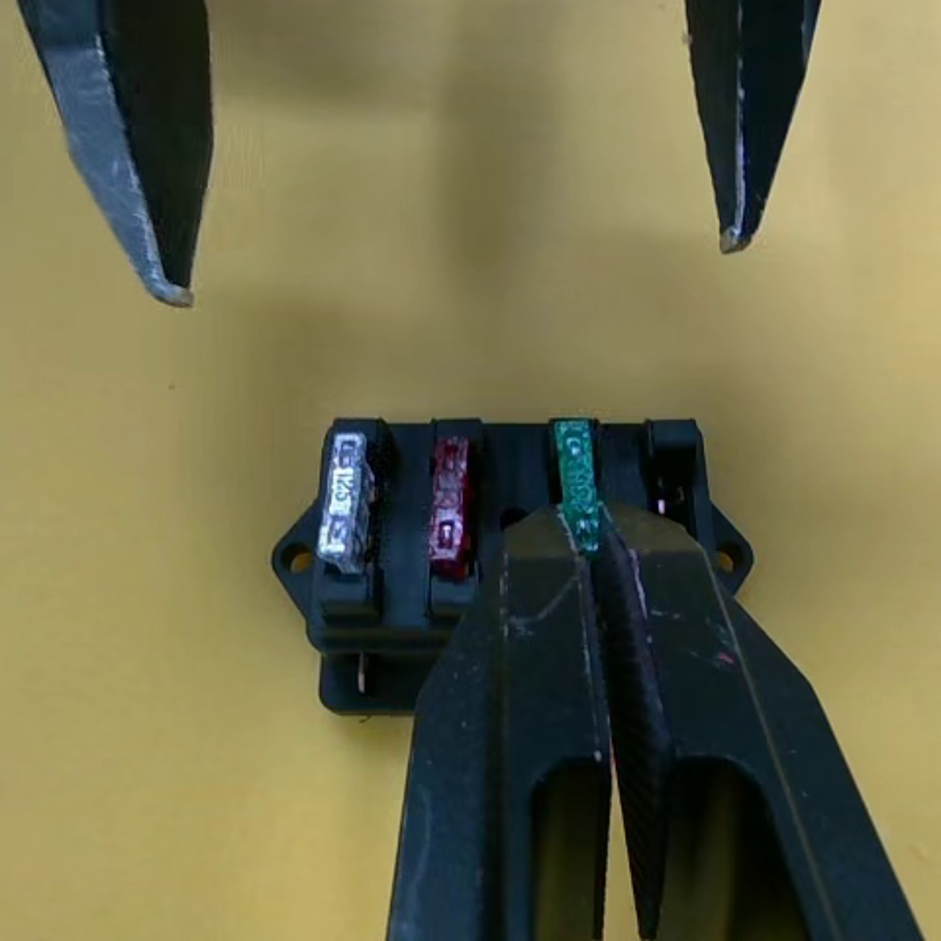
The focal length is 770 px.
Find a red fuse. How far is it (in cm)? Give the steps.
Pixel: (451, 481)
Edge pixels: (447, 577), (453, 438)
Apparent span = √((453 − 447)² + (577 − 438)²) = 139 px
Physical span ≈ 2.2 cm
Distance from the camera = focal length × physical span ÷ apparent span = 770 × 2.2 ÷ 139 = 12.2 cm
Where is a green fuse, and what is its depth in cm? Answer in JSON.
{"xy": [575, 442], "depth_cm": 11.1}
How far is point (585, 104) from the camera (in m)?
0.18
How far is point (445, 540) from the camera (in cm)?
11.3
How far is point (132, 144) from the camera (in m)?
0.09
